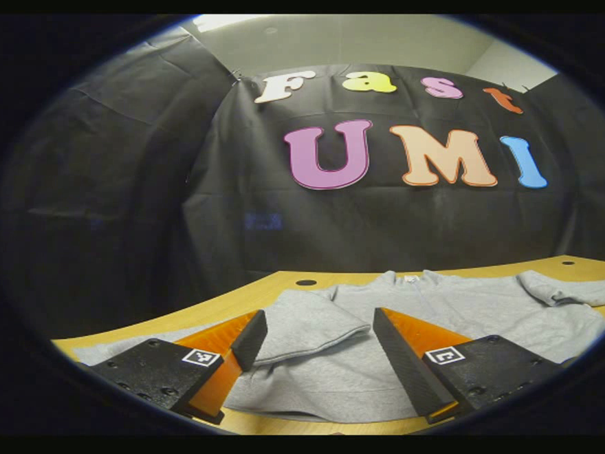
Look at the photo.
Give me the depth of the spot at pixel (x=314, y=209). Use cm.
approximately 78.0cm

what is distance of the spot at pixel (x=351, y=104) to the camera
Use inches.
approximately 29.9in

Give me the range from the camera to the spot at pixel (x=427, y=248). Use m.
approximately 0.638m

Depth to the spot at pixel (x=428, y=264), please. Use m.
approximately 0.631m

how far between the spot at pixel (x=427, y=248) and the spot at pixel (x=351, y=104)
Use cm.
approximately 70.6cm

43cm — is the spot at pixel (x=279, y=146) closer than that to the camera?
no

